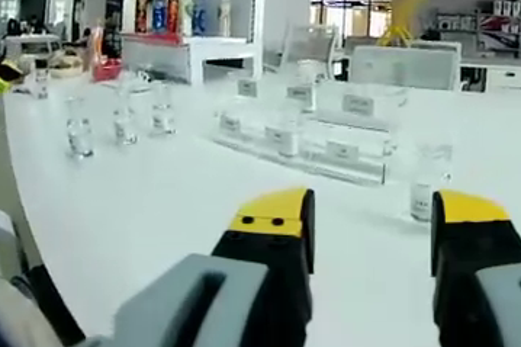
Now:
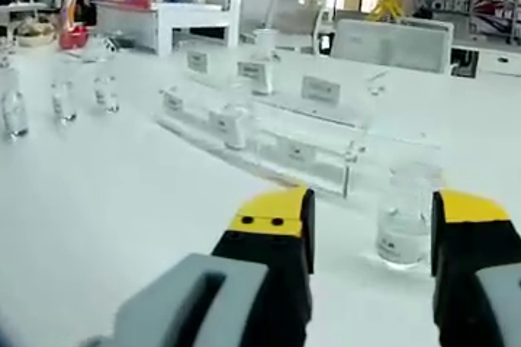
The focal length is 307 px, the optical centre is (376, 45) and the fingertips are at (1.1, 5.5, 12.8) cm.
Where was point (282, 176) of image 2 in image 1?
[332, 172]
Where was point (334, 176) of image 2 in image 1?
[374, 168]
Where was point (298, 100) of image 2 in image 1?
[340, 113]
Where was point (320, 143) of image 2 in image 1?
[361, 144]
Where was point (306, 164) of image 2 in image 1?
[351, 161]
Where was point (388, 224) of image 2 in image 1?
[421, 194]
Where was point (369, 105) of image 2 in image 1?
[397, 114]
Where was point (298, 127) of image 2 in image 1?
[342, 134]
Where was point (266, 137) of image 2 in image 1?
[316, 144]
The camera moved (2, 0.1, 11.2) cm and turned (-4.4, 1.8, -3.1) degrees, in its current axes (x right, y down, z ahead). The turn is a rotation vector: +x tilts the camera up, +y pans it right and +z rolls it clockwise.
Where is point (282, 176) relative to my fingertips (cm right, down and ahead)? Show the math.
In image 1: (332, 172)
Lens distortion: too large to triangulate
Depth by eye ≈ 31.5 cm
Right of the camera ≈ -10.8 cm
Down from the camera ≈ 15.0 cm
From the fingertips = (right, down, depth) − fingertips = (-10.8, 15.0, 31.5) − (1.1, 5.5, 12.8) = (-11.9, 9.5, 18.7) cm
Is that point where the fingertips would close? no
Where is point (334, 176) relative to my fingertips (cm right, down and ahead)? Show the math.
In image 1: (374, 168)
Lens distortion: small
With the camera's turn undone = (374, 168) rotated by (4.4, -1.8, 3.1) degrees = (359, 141)
Shift in y = 141 − 176 = -35 px
Pixels from centre = 141 − 45 = 96 px
Depth = (focal length × move down − pixels from centre × move ahead) / shift = (307 × 0.1 − 96 × 11.2) / (-35) = (30.7 − 1075.2) / (-35) = -1044.5 / (-35) = 29.8 cm
Right of the camera ≈ -4.4 cm
Down from the camera ≈ 13.7 cm
From the fingertips = (right, down, depth) − fingertips = (-4.4, 13.7, 29.8) − (1.1, 5.5, 12.8) = (-5.5, 8.2, 17.0) cm
Is that point where the fingertips would close? no
